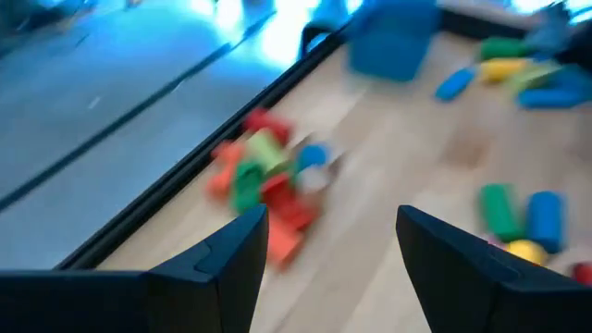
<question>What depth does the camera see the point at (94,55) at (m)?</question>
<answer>The range from the camera to the point at (94,55) is 2.11 m.</answer>
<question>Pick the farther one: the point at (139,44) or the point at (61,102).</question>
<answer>Between the point at (139,44) and the point at (61,102), the one lying at greater depth is the point at (139,44).</answer>
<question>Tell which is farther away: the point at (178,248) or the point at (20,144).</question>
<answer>Given the point at (178,248) and the point at (20,144), the farther one from the lens is the point at (20,144).</answer>
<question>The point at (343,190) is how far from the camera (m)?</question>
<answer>The distance between the lens and the point at (343,190) is 0.36 m.</answer>
